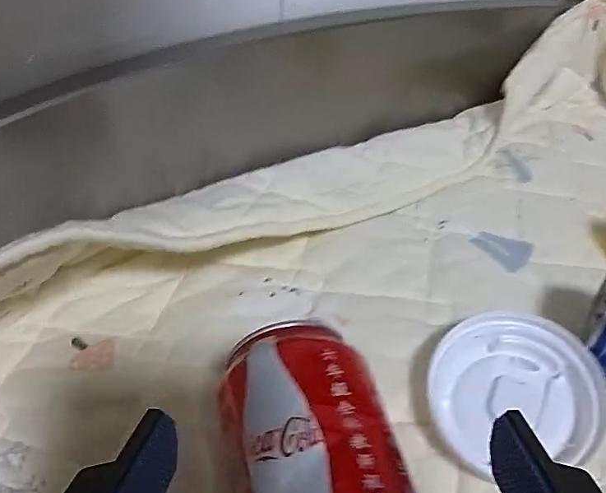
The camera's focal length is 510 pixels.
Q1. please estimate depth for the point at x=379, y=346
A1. 25.8 cm, roughly.

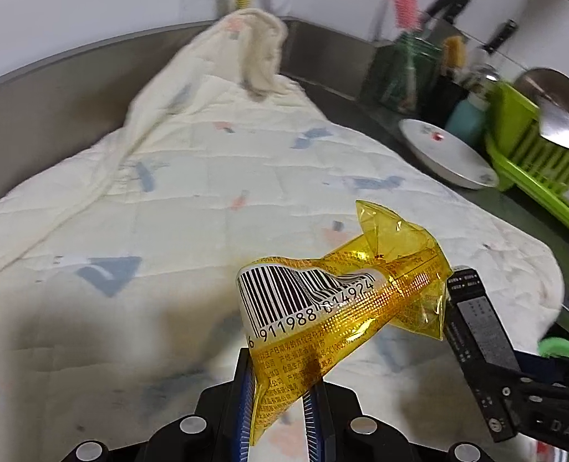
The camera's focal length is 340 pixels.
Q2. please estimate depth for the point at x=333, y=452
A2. 6.4 cm, roughly.

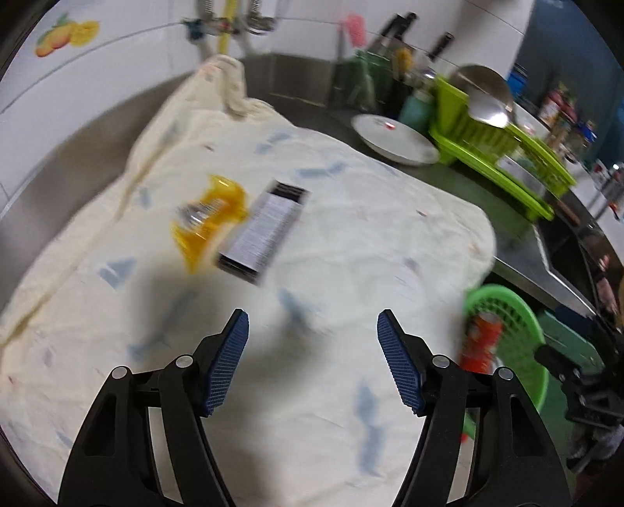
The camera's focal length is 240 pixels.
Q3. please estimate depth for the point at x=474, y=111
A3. 30.8 cm, roughly.

